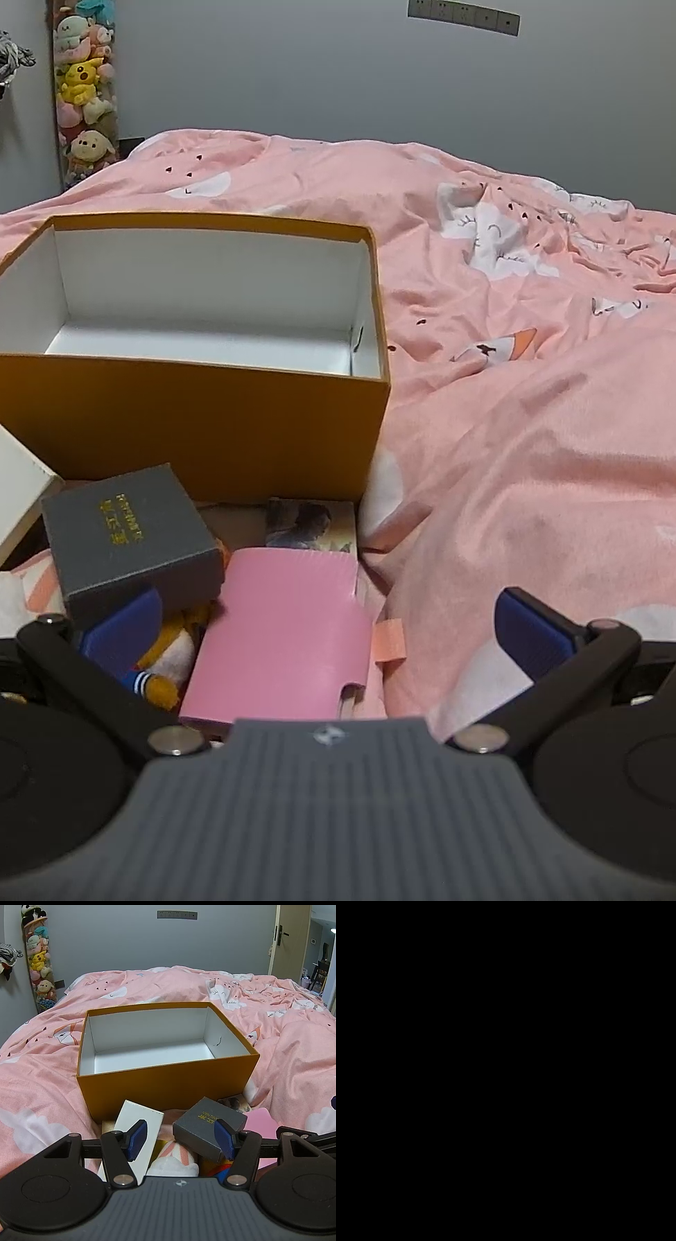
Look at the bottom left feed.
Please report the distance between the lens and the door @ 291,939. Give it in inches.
55.6 in
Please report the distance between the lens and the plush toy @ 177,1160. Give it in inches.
8.7 in
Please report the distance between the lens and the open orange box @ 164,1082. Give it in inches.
11.2 in
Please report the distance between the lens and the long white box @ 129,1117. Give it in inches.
9.6 in
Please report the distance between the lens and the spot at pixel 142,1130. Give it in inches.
4.7 in
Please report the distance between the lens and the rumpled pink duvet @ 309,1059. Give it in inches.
11.6 in
